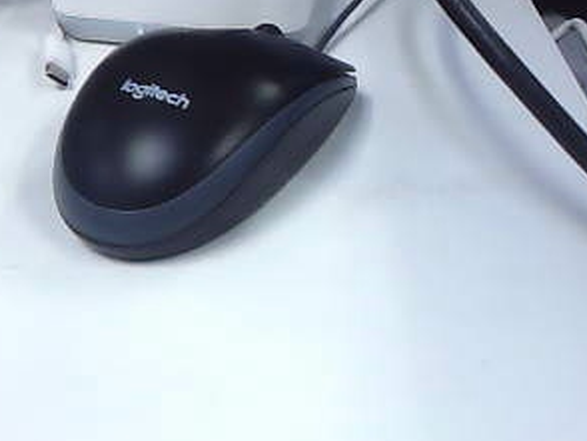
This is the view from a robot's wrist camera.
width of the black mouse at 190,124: 2.3 in
